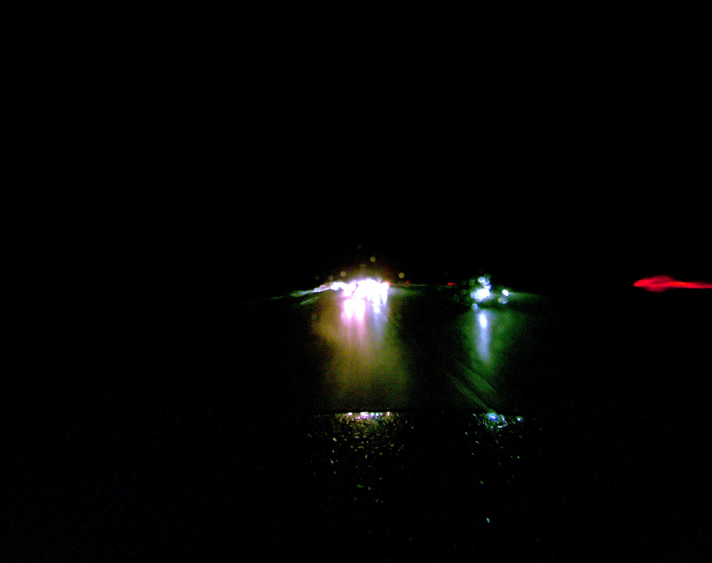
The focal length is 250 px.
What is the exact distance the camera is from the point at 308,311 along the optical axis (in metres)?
15.2

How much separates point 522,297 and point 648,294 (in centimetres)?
743

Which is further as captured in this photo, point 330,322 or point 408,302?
point 408,302

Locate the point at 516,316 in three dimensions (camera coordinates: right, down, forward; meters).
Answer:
(6.72, 1.36, 10.55)

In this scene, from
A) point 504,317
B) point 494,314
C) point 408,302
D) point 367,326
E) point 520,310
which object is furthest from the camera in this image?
point 408,302

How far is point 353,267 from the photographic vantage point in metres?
76.7

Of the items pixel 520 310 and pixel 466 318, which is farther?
pixel 520 310

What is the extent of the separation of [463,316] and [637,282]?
30.9 meters

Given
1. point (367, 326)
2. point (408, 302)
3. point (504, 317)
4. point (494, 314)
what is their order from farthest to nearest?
point (408, 302), point (494, 314), point (504, 317), point (367, 326)

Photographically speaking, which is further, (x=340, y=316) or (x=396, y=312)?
(x=396, y=312)

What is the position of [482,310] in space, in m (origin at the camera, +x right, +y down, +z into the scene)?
(6.50, 1.34, 12.98)

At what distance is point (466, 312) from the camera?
40.5ft

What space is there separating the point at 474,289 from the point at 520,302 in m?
3.04

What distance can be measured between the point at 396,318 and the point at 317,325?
3577mm

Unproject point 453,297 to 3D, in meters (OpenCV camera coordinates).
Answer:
(6.68, 0.93, 17.42)

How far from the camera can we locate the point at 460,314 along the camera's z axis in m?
11.8

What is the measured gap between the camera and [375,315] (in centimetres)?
1235

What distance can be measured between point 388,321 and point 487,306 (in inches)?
303

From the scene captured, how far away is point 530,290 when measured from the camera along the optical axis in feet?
67.0

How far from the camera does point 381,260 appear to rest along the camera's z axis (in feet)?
251

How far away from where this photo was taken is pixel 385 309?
14.7m

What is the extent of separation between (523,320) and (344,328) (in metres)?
6.87

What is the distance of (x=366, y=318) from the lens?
37.4ft
